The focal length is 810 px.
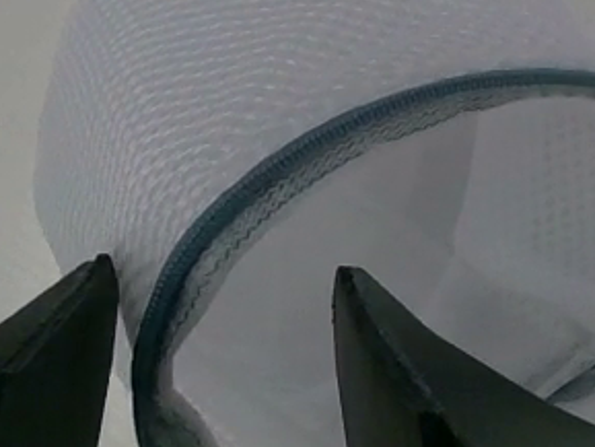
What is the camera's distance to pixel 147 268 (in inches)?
5.82

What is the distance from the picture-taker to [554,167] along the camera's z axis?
203 mm

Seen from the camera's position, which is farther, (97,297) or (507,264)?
(507,264)

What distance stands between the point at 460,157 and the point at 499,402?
0.603 feet

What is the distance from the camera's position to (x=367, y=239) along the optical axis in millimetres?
272

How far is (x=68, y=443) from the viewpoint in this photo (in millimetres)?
115

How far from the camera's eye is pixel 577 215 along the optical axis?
20.1 cm

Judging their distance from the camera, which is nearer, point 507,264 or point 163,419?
point 163,419

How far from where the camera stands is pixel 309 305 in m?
0.278

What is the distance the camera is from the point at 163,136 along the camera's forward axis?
15.8 cm

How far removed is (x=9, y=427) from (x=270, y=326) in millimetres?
193

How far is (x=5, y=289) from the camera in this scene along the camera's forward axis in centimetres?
30.2

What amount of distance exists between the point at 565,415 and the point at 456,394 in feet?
0.036

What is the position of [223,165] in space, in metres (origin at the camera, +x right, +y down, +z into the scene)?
(-0.014, -0.011, 0.146)

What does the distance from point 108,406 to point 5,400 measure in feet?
0.739

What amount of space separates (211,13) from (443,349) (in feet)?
0.330

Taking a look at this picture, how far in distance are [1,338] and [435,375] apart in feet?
0.182

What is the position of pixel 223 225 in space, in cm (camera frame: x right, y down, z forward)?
(-1.2, 0.0, 13.0)

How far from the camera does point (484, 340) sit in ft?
0.704

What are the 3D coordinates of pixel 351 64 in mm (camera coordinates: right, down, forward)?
(10, -31, 156)
